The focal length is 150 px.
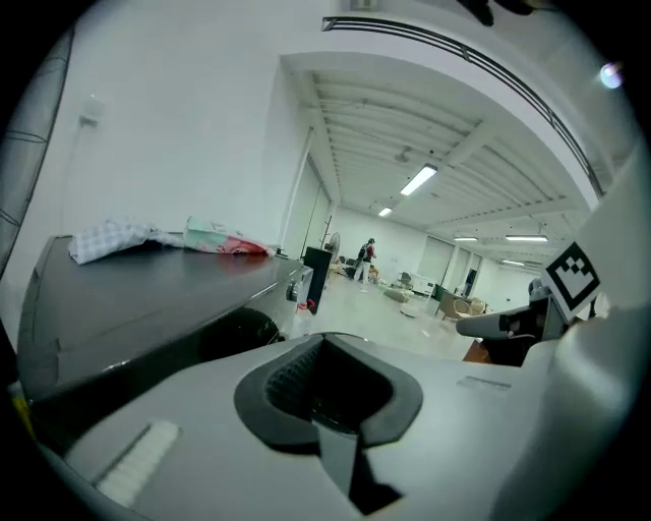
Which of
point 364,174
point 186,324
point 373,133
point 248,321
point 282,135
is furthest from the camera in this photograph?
point 364,174

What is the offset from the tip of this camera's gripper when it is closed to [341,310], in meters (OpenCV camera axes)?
(0.298, 0.869, 2.557)

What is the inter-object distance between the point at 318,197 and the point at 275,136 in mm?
2477

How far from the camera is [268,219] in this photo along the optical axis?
151.1 cm

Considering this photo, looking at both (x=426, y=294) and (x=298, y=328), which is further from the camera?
(x=426, y=294)

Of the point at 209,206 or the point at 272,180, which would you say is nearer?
the point at 209,206

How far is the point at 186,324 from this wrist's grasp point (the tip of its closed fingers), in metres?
0.141

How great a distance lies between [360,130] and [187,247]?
245.0 centimetres

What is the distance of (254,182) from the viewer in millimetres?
1130

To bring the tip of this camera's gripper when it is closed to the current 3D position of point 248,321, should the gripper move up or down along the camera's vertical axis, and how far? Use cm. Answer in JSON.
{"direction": "down", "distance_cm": 3.7}

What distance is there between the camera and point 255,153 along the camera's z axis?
100.4cm

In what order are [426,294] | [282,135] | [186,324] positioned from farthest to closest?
[426,294] > [282,135] > [186,324]

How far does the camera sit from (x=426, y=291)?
202.52 inches

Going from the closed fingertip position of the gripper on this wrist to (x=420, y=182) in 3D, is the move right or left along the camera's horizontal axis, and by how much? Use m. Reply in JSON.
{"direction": "right", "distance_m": 1.499}

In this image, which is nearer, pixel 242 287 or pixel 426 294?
pixel 242 287

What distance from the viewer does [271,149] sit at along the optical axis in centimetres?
115.8

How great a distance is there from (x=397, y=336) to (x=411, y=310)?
147.5cm

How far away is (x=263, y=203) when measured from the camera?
1354 mm

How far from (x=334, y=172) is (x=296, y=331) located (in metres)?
3.403

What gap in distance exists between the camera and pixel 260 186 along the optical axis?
48.26 inches

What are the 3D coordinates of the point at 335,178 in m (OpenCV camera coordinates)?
(0.275, -2.031, 3.583)

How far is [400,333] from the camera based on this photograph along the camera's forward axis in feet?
7.634

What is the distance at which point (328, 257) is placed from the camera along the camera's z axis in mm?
2178

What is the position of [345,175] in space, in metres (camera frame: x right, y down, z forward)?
(0.507, -2.015, 3.395)

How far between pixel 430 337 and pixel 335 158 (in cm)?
389.9

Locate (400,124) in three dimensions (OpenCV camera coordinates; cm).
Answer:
(92.7, -164.7, 139.9)

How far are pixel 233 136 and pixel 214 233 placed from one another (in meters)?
0.883
